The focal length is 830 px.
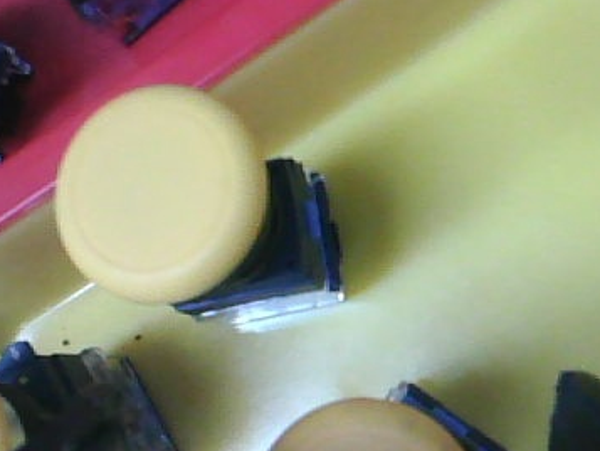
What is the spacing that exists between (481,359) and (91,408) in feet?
0.383

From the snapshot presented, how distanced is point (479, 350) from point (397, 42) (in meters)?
0.080

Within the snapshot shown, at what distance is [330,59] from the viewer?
0.205 metres

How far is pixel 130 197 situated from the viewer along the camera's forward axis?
14.3 cm

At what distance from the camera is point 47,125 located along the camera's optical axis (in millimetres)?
235

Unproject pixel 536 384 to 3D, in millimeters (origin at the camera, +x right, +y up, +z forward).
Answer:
(56, -37, 193)

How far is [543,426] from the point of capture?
0.191 metres

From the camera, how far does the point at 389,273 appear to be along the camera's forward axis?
20.7cm

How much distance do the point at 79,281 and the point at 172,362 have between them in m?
0.034

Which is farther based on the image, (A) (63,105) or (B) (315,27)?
(A) (63,105)

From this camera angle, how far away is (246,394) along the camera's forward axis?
21.1cm

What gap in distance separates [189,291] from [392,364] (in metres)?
0.077

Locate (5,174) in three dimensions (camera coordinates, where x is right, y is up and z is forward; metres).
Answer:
(-0.070, 0.012, 0.202)

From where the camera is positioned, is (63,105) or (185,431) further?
(63,105)

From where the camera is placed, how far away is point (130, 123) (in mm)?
145

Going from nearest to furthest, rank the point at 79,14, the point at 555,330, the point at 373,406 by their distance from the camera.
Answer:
the point at 373,406 → the point at 555,330 → the point at 79,14

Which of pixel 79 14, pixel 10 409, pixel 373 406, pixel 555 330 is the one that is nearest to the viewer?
pixel 373 406

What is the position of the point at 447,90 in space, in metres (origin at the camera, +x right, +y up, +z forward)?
(0.038, 0.035, 0.213)

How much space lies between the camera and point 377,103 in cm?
21.7

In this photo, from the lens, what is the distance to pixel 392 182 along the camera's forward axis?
21.2 cm

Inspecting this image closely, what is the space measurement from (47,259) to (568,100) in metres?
0.138

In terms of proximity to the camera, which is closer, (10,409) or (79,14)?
(10,409)

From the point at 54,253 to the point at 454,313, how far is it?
4.04 inches
